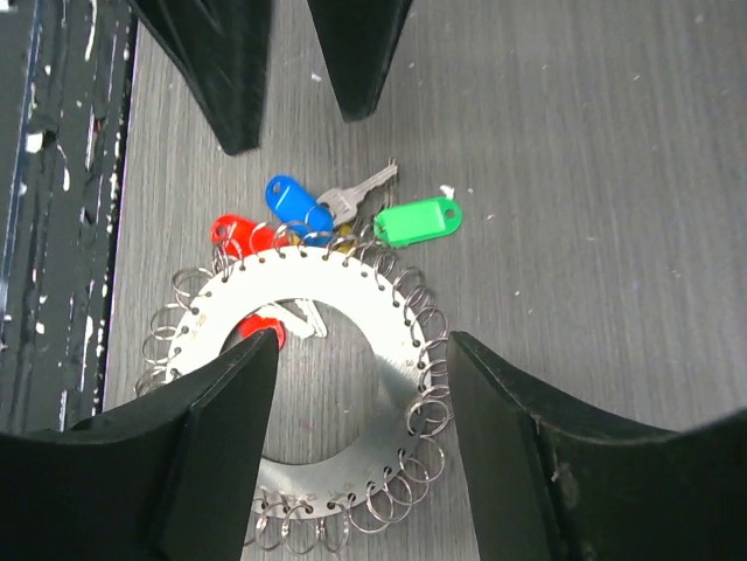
[INFO] the red-tagged key located at 239,234 left or right of hand: left
[INFO] approach-axis distance from the gripper tips to the red-tagged key located at 239,234 (millimeters): 104
[INFO] TCP lateral offset to the green key located at 428,219 (millimeters): 36 right
[INFO] range to the blue key located at 288,201 (millimeters): 253
